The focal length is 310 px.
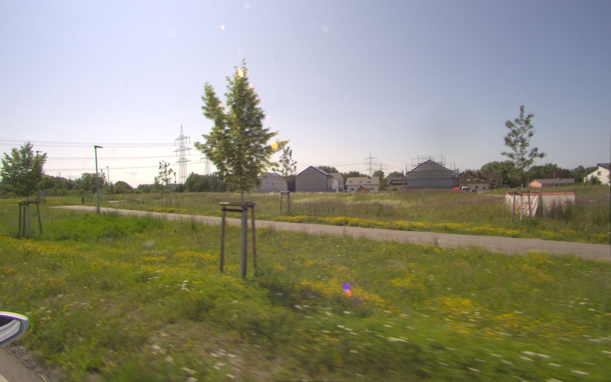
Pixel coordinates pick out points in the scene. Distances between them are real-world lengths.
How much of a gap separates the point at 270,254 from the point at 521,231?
11516mm

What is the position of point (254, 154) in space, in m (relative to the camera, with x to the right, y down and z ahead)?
(-1.02, -0.79, 6.12)

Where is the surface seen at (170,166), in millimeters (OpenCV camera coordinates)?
(-13621, -2956, 31316)

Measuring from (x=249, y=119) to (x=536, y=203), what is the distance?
723 inches

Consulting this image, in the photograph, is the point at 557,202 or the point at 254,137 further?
the point at 557,202

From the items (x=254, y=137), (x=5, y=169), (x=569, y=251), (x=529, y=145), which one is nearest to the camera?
(x=254, y=137)

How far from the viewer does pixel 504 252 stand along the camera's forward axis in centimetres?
932

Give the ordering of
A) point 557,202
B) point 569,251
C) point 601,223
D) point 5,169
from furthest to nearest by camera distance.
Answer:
point 557,202
point 601,223
point 5,169
point 569,251

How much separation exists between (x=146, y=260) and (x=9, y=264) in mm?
3079

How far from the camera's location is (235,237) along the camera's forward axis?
39.8 ft

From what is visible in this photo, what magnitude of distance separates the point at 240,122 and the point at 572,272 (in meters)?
9.03

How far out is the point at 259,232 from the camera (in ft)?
45.7

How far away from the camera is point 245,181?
617 centimetres

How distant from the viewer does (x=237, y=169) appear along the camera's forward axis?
6120 mm

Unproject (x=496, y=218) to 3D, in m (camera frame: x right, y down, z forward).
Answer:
(11.27, 1.24, 18.47)

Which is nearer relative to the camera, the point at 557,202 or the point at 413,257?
the point at 413,257

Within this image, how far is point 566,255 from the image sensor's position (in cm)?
889

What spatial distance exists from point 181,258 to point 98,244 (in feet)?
16.5

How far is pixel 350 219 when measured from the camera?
18.1m

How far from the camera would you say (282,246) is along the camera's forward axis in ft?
36.5

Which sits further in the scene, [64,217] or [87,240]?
[64,217]

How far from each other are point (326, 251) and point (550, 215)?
1454 centimetres

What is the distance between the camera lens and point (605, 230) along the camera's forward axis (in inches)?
544
